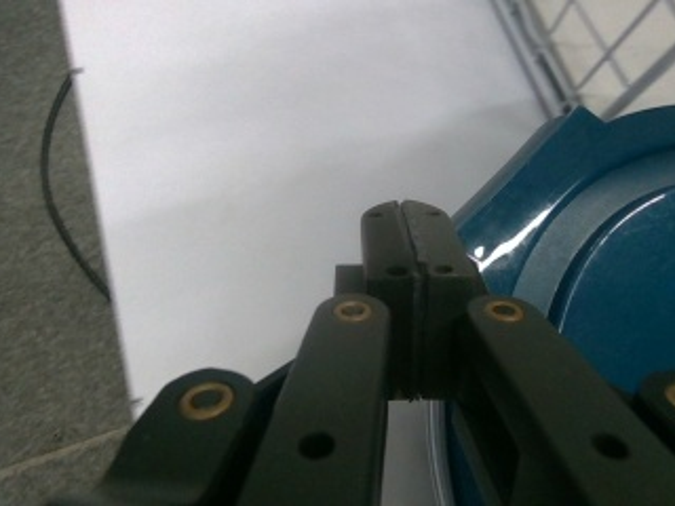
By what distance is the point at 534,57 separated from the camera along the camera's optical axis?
0.184 m

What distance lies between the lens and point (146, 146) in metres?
0.168

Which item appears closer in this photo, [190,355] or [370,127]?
[190,355]

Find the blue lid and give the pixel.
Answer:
(663,264)

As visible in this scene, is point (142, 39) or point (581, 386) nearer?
point (581, 386)

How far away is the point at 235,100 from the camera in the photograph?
0.573ft

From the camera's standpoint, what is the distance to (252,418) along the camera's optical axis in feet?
0.200

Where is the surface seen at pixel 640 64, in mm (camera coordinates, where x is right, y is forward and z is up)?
(122, 174, 76)

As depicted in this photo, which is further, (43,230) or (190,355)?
(43,230)

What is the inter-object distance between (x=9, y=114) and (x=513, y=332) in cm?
110.1

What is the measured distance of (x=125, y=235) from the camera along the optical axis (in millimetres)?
160

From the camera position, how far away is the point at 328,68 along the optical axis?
0.593 ft

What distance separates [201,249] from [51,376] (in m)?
0.784

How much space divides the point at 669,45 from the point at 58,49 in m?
1.096

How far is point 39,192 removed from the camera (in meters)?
0.873

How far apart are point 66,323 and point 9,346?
0.304 feet

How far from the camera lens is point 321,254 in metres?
0.158

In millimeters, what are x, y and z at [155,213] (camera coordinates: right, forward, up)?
(-62, 161, 13)
